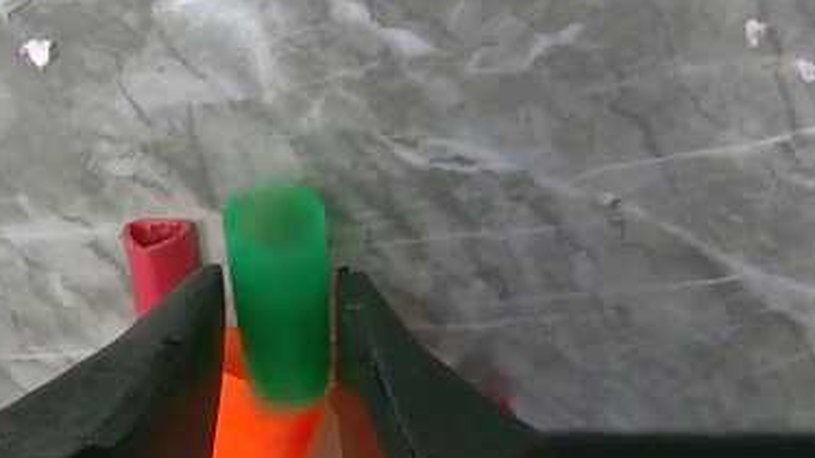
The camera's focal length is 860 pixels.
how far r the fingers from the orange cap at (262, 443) About 3.5 cm
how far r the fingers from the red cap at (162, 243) About 2.3 cm
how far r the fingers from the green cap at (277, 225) About 1.5 cm
